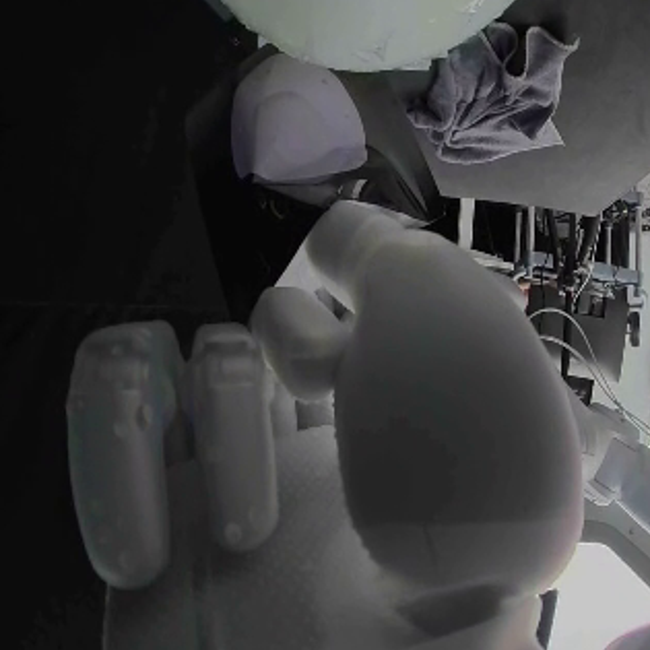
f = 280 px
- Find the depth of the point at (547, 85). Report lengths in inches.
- 8.0in from the camera.
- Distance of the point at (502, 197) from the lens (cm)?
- Roughly 50.4cm.
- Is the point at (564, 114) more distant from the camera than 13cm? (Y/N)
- Y.
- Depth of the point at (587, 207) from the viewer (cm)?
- 40.3cm from the camera.
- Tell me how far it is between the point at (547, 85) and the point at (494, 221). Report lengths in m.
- Around 2.251m, point to point.
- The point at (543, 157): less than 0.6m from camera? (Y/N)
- Y.
